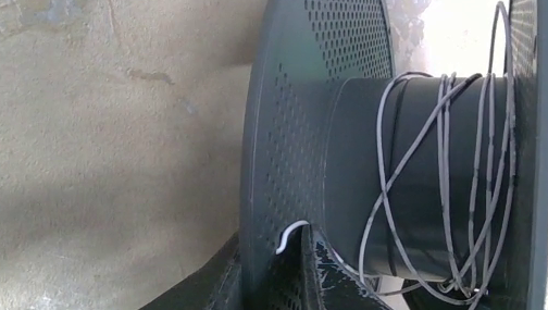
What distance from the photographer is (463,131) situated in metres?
0.151

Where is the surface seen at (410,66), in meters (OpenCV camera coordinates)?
(0.089, -0.057, 0.297)

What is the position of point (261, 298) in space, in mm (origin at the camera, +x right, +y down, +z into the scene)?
(-3, 36, 117)

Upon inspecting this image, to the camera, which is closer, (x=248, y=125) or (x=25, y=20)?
(x=248, y=125)

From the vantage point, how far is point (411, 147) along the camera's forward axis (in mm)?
156

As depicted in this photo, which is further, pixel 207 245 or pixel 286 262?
pixel 207 245

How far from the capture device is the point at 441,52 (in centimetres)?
32.4

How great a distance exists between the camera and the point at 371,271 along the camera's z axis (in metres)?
0.171

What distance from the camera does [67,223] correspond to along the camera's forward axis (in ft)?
0.534

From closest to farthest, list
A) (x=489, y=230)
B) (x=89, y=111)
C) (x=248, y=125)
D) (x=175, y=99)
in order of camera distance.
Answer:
(x=248, y=125), (x=489, y=230), (x=89, y=111), (x=175, y=99)

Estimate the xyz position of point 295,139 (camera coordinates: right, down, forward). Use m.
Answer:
(0.006, -0.004, 0.136)

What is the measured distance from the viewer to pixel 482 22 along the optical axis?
363mm

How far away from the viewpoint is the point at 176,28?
0.606ft

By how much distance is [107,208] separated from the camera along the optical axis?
0.562 feet

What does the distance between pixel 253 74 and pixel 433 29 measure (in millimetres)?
233

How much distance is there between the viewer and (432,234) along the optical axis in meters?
0.155

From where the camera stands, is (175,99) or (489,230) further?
(175,99)

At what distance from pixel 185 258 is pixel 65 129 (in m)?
0.070

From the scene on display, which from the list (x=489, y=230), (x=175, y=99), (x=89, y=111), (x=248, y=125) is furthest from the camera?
(x=175, y=99)

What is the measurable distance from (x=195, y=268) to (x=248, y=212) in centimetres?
9.4

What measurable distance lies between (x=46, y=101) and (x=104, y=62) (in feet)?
0.079

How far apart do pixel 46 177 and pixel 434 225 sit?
12.9 centimetres

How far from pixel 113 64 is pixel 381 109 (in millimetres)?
96
